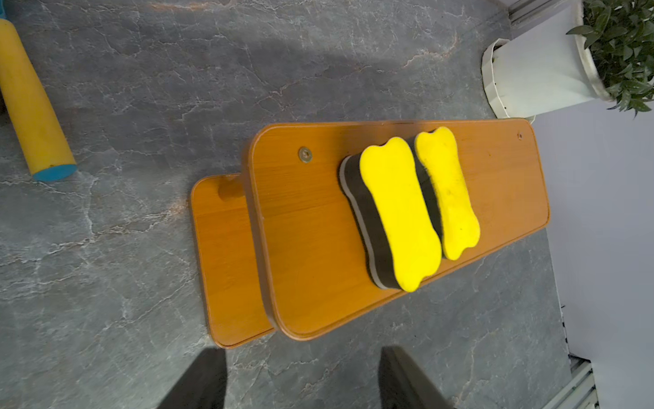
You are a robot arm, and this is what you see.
Seen from the camera, which is farther off, the surface at (643, 44) or the surface at (374, 163)? Answer in a sentence. I think the surface at (643, 44).
Seen from the camera, which is farther off, the surface at (392, 391) or the surface at (407, 180)? Answer in a sentence. I think the surface at (407, 180).
Seen from the camera, which is farther off, the blue-and-yellow garden fork located at (21, 98) or the surface at (518, 329)? Answer in a sentence. I think the surface at (518, 329).
Seen from the camera, which is farther off, the surface at (180, 324) or the surface at (564, 160)? Answer in a sentence. I think the surface at (564, 160).
